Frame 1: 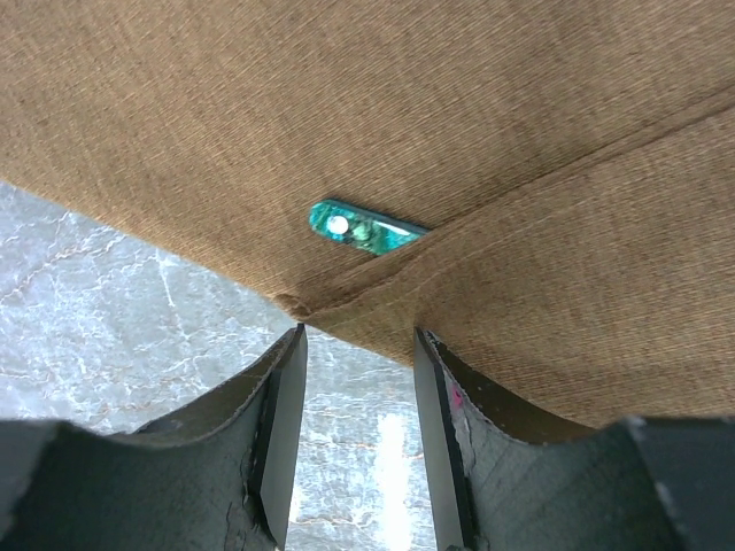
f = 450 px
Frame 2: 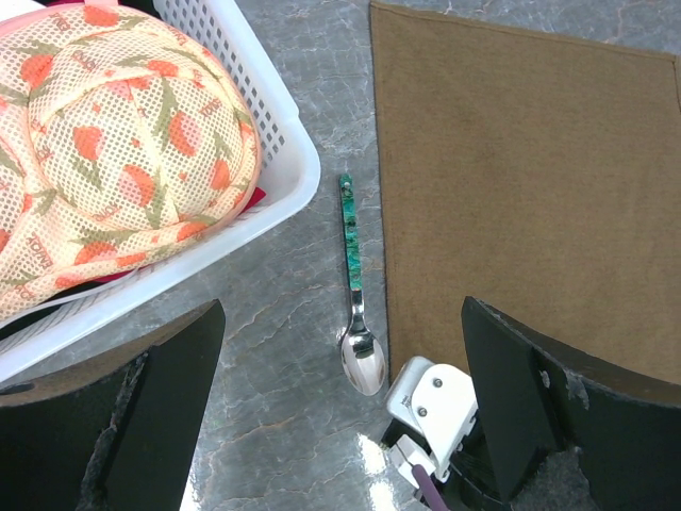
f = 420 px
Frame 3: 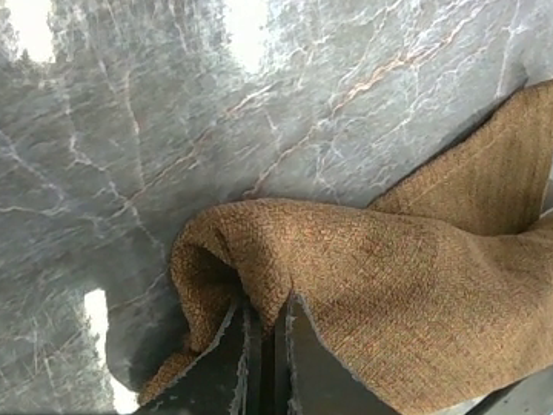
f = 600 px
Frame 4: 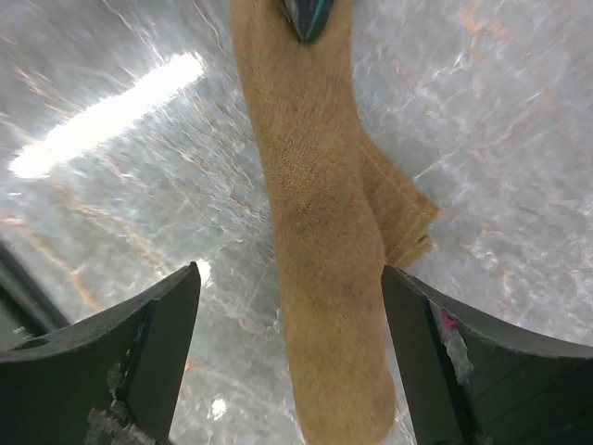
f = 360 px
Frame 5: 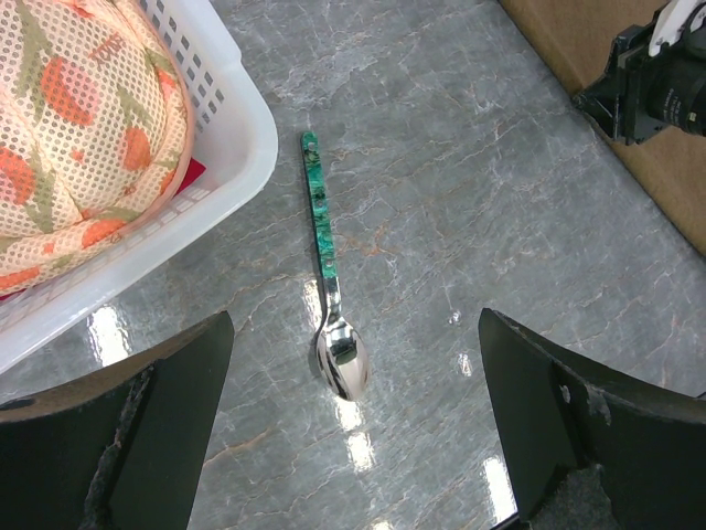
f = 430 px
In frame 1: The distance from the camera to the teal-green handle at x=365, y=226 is 15.0 cm.
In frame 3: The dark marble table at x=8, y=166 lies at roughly 10.4 cm from the camera.
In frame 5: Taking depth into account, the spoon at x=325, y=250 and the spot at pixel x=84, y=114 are 18.3 cm apart.
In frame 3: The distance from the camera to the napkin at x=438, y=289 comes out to 17.0 cm.
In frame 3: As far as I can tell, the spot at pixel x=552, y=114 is 21.3 cm from the camera.
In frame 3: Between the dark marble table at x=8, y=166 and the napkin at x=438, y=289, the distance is 11.7 cm.
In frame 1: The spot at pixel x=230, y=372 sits 21.1 cm from the camera.
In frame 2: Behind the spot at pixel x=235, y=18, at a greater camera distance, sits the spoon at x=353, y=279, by 10.1 cm.
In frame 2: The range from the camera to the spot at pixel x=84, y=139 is 26.9 cm.
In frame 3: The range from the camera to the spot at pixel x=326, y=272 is 15.5 cm.
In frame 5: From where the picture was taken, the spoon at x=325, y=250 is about 34.3 cm away.
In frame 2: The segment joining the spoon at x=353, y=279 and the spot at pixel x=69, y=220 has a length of 23.4 cm.
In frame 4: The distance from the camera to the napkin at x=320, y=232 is 18.9 cm.
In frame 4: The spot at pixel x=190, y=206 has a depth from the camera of 21.2 cm.
